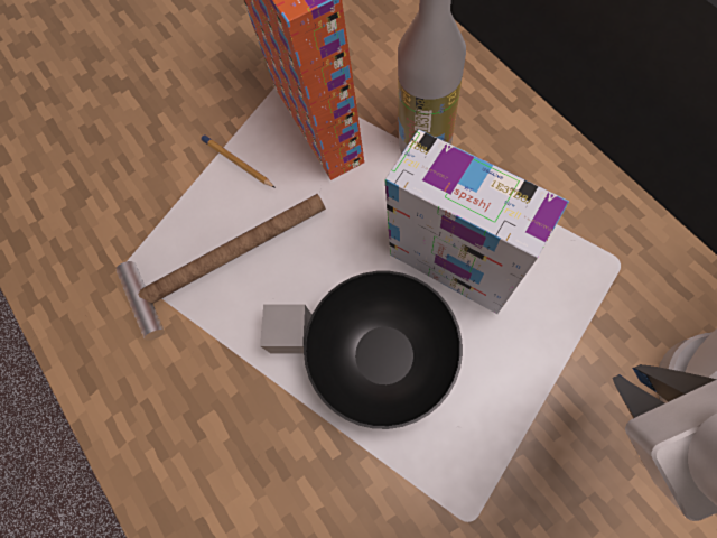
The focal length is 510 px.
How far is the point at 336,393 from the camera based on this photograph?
23.81 inches

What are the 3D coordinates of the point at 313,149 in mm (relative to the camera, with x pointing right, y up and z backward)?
(-66, 174, -743)

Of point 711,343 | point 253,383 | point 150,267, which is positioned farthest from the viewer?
point 150,267

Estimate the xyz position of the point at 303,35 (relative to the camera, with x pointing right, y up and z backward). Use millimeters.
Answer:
(-52, 220, -481)

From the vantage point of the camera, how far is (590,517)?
56.9cm

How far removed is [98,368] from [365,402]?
1.181ft

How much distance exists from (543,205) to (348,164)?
324 millimetres

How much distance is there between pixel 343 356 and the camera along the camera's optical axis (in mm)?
642

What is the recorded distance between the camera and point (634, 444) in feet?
1.18

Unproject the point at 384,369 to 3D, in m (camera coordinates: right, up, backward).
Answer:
(0.033, -0.125, -0.637)

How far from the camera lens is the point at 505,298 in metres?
0.59

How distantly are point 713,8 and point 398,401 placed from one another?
0.58 meters

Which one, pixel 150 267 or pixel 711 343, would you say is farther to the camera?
pixel 150 267

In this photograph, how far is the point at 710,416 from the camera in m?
0.32

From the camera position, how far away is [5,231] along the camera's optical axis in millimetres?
754

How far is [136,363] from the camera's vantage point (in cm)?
67.2

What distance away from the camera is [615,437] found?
0.59 meters

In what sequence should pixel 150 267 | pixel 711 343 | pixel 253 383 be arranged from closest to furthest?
1. pixel 711 343
2. pixel 253 383
3. pixel 150 267

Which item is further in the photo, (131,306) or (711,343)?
(131,306)

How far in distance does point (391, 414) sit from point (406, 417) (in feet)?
0.07

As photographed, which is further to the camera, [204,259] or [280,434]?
[204,259]

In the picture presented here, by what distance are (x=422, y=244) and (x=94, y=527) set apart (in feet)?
4.27

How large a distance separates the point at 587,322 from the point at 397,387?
0.25 meters
